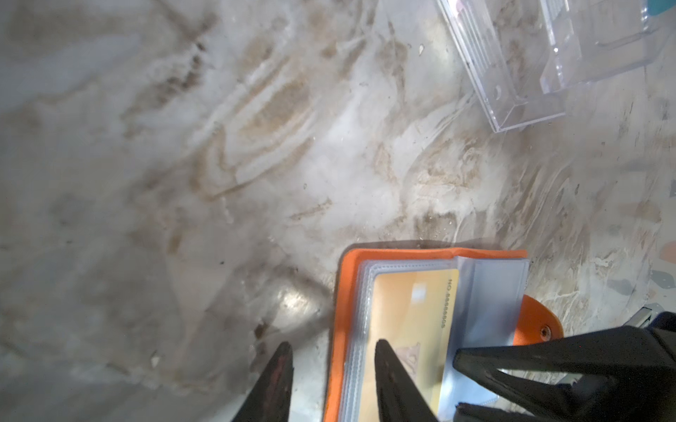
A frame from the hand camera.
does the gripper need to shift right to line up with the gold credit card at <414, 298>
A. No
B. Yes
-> B
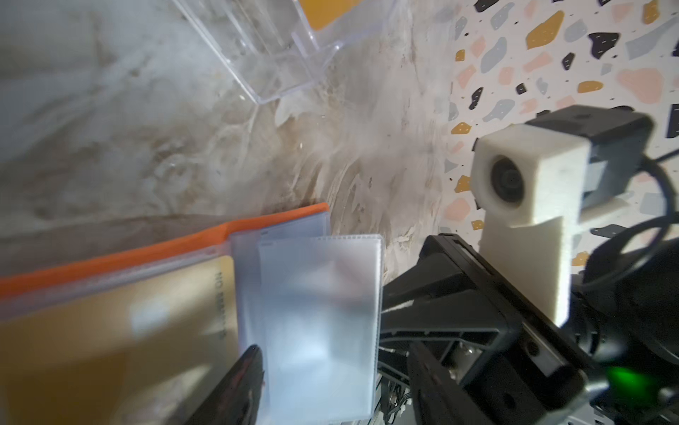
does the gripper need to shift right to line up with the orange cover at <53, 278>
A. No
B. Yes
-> A
